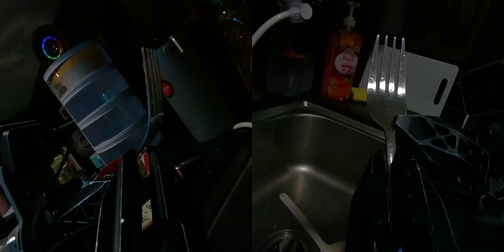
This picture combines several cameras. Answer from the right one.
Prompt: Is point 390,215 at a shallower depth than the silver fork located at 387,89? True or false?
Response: True

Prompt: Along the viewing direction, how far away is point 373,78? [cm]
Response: Approximately 13 cm

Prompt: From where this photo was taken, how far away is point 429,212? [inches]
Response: Approximately 3 in

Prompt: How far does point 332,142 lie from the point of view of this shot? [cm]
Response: Approximately 58 cm

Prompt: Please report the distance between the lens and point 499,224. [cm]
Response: Approximately 16 cm

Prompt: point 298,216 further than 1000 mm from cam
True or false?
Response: False

